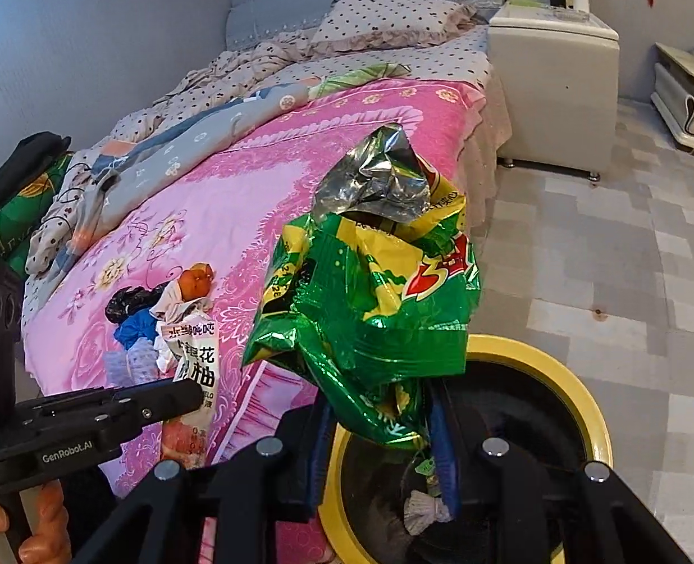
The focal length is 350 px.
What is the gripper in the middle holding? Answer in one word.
Wrapper
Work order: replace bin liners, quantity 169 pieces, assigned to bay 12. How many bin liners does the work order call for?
The work order calls for 169 pieces.
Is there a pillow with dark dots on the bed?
Yes, there is.
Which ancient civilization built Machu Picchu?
The Inca
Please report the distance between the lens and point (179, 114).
1.329 metres
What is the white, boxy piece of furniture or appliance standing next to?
It is standing next to the bed.
